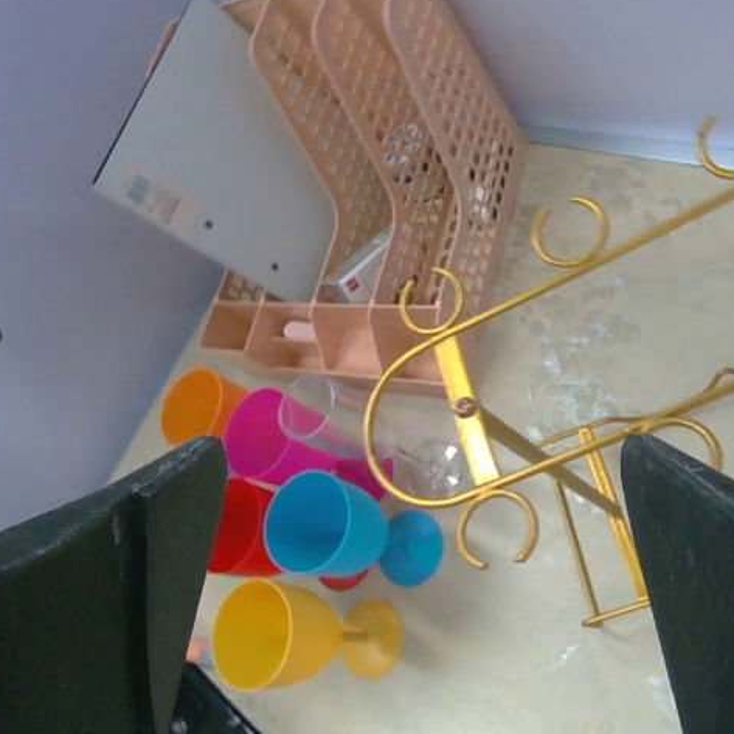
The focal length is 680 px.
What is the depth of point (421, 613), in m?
0.639
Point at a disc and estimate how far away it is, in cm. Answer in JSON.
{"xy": [370, 655], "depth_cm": 64.6}
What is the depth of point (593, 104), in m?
0.697
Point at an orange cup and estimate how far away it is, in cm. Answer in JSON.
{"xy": [205, 396], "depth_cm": 69.5}
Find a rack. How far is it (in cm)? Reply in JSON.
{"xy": [360, 51], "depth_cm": 65.6}
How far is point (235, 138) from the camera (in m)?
0.699
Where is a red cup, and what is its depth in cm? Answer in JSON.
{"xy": [241, 559], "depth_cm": 56.5}
